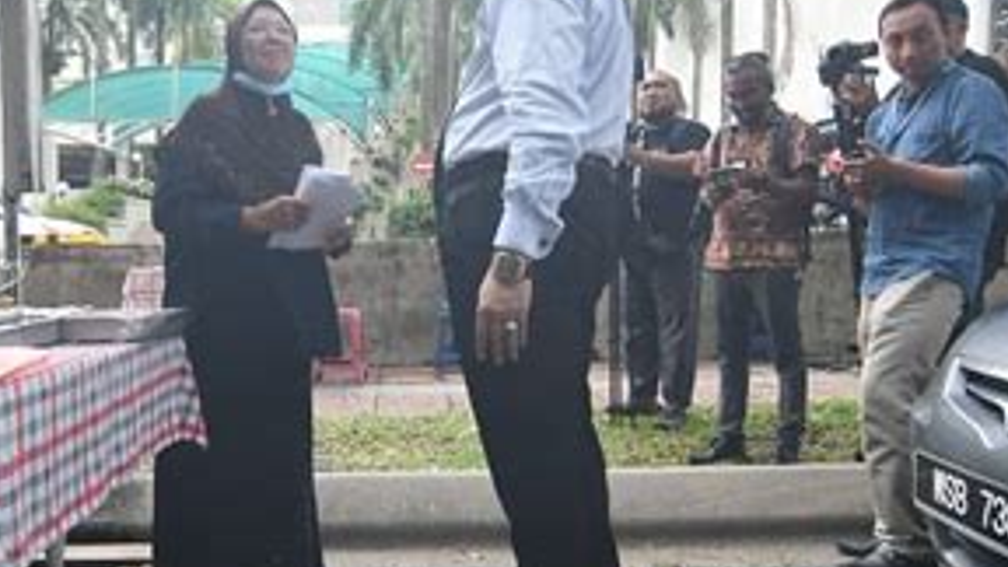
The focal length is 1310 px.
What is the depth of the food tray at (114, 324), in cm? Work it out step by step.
Endpoints: (59, 326), (184, 326)
True size ~ 28.1 cm
Size in the image = 184 - 59 = 125 px
Distance = focal length * true size / size in the image = 1310 * 28.1 / 125 = 294.5 cm
